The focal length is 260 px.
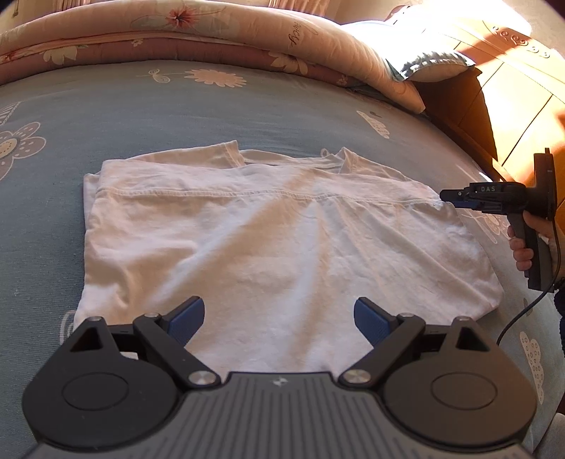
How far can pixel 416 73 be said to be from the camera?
71.1cm

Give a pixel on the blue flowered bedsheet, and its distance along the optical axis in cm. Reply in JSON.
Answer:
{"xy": [177, 113], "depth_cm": 35.2}

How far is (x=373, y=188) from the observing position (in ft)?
1.124

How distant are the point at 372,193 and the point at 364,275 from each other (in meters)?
0.145

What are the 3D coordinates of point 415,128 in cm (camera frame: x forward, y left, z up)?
(71.8, -44.2, 35.8)

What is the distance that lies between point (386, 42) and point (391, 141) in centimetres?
64.8

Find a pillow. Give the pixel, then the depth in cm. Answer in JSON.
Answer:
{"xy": [430, 60], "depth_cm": 67.6}

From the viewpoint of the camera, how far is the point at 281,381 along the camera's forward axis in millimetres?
57

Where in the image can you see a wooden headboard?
(512, 117)

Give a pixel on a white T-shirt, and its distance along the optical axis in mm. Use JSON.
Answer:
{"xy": [268, 239], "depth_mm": 229}

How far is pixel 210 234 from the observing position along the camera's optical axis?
214 millimetres

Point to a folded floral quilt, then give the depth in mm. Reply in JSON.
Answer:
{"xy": [212, 32], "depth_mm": 539}

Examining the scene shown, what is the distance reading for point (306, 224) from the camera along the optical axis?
257 mm

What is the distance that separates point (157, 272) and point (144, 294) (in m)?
0.020

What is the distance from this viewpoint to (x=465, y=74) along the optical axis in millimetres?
707

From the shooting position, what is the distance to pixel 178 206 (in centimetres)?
22.2

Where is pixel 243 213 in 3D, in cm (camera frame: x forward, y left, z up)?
(24.1, 3.4, 2.3)

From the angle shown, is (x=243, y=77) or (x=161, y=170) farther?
(x=243, y=77)

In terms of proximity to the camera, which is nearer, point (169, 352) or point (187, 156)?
point (169, 352)

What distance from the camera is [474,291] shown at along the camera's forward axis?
26.4 cm

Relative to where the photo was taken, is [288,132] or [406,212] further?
[288,132]

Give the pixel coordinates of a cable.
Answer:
(522, 314)

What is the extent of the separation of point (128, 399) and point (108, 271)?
0.143 meters
